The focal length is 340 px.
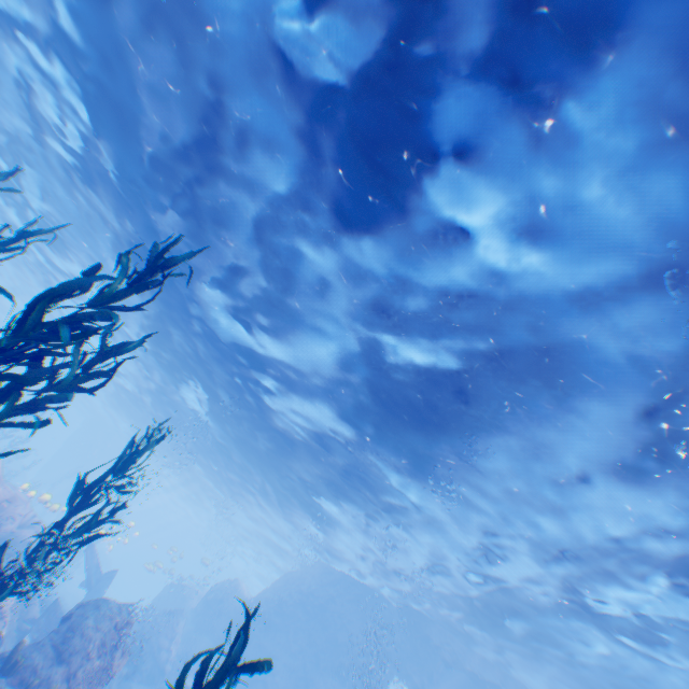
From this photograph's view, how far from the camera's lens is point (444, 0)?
16.6ft

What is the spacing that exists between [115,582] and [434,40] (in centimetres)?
7991

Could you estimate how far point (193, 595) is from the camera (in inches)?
1120

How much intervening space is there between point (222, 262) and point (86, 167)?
22.7ft

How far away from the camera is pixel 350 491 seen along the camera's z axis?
54.4 ft

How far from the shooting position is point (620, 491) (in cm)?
820

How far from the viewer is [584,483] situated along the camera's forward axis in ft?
28.4

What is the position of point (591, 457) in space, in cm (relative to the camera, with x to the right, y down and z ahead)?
(580, 264, 809)

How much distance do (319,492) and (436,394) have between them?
12.0 metres

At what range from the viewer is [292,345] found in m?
12.2

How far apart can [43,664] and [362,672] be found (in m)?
18.2

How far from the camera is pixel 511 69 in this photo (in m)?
5.07

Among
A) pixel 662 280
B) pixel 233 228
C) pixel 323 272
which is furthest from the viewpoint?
pixel 233 228

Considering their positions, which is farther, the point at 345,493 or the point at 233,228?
the point at 345,493

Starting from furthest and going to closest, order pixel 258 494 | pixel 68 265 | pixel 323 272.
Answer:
pixel 258 494 > pixel 68 265 > pixel 323 272

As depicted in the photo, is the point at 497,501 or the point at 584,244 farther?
the point at 497,501

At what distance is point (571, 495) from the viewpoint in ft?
29.9

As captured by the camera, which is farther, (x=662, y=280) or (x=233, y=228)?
(x=233, y=228)

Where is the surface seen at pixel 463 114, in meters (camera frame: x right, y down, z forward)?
(1.97, -3.80, 5.70)

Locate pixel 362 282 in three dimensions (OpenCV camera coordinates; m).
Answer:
(0.46, -1.60, 8.89)

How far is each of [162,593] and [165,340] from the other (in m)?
22.6

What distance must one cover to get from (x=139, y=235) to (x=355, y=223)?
33.9ft

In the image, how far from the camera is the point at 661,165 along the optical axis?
4793mm
